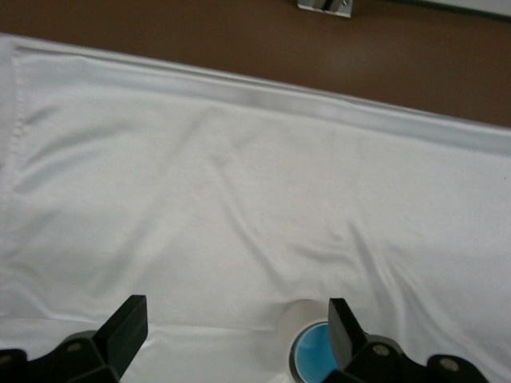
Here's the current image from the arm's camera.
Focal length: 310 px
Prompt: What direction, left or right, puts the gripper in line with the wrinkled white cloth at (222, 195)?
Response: Left

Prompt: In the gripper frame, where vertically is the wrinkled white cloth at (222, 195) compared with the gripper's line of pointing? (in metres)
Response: Up: 0.037 m

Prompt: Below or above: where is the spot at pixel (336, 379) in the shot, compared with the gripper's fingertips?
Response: Below

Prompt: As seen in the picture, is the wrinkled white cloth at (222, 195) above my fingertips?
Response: Yes

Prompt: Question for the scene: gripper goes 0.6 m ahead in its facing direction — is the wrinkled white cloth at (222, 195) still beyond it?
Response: No

